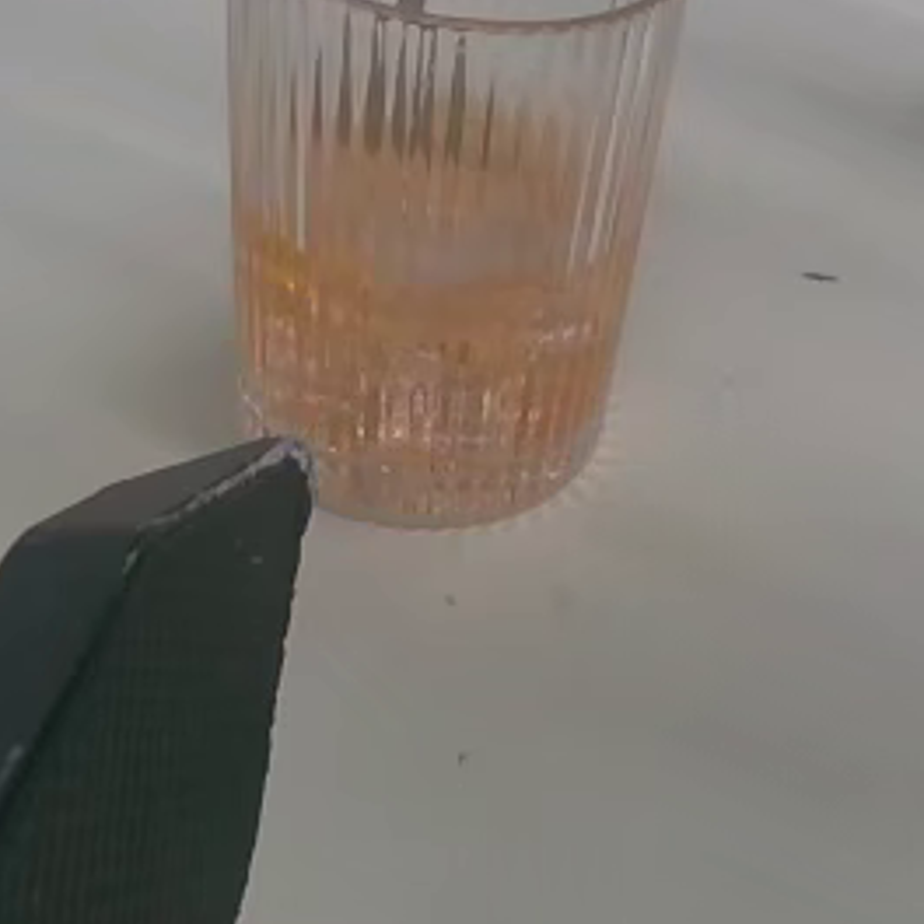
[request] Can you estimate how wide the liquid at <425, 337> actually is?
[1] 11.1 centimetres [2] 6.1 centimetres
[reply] [2] 6.1 centimetres
